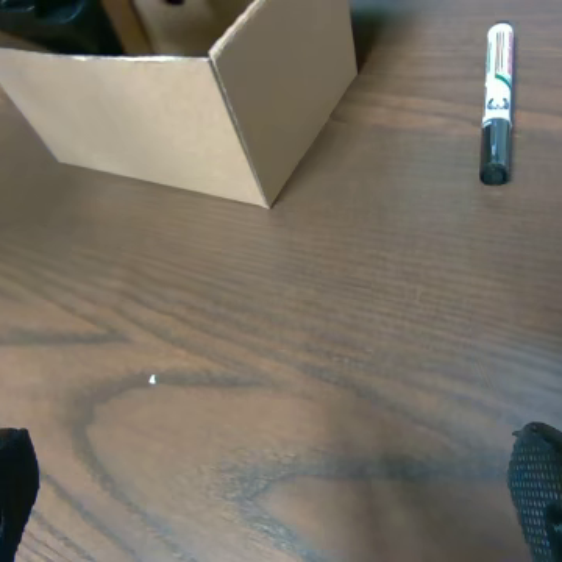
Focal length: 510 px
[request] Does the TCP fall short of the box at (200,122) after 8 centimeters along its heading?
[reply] Yep.
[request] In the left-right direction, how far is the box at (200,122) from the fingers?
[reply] Close to 3.5 centimeters to the left.
